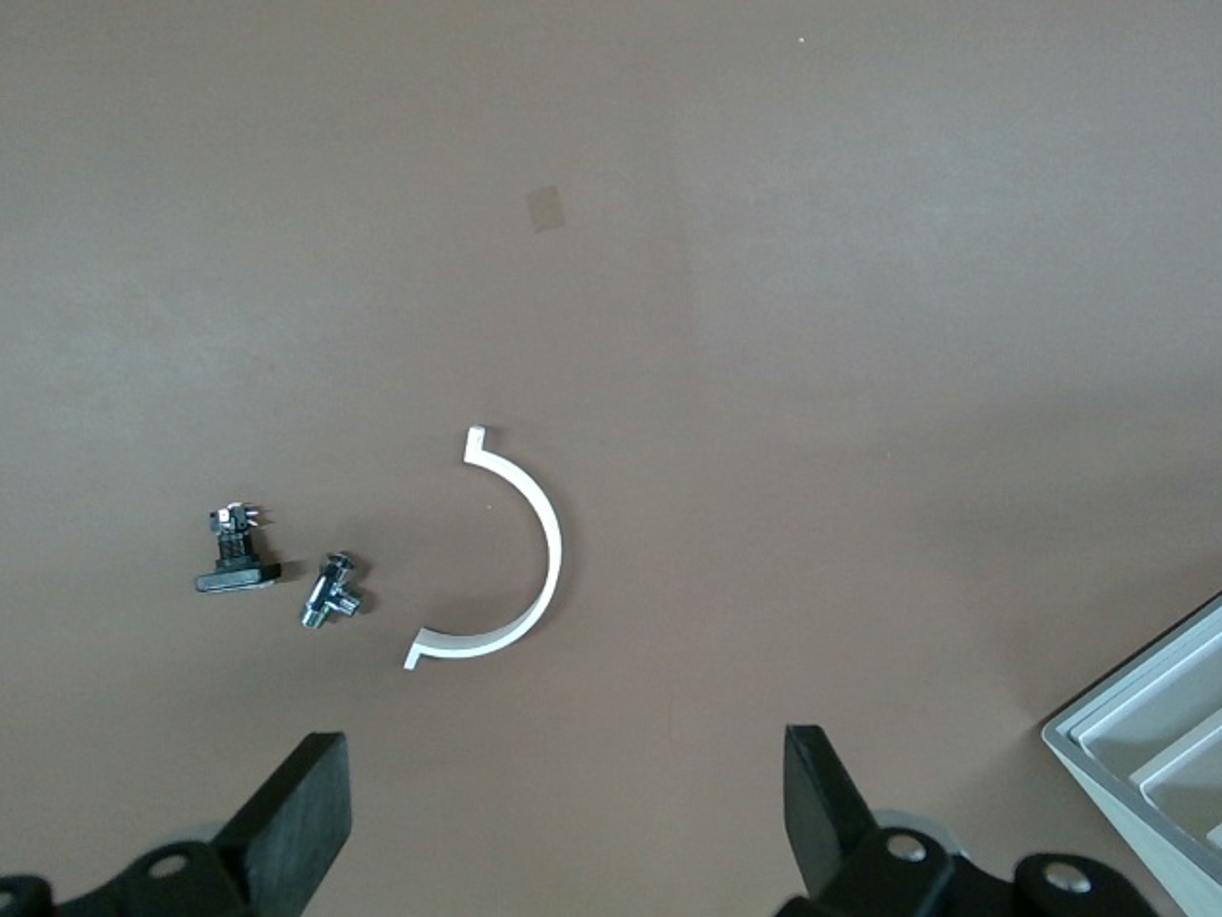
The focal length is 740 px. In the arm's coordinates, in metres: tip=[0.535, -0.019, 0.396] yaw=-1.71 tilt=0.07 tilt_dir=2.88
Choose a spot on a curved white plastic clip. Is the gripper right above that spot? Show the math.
Curved white plastic clip: pixel (434, 644)
Going straight down, the gripper lands at: (608, 465)
Gap right in the image ≈ -0.136 m
Gap up in the image ≈ -0.135 m
Image right, in the arm's axes = (cos(yaw), sin(yaw)) = (cos(-1.71), sin(-1.71)) = (-0.139, -0.990)
Image up, in the arm's axes = (-sin(yaw), cos(yaw)) = (0.990, -0.139)
Move = gap right × image right + gap up × image up = -0.136 × (-0.139, -0.990) + (-0.135) × (0.990, -0.139) = (-0.115, 0.153) m
Target = tip + move = (0.535, -0.019) + (-0.115, 0.153) = (0.420, 0.134) m
Length of the move = √((-0.115)² + 0.153²) = 0.191 m
Lined up (within 0.02 m)? 0.191 ≥ 0.02, so no
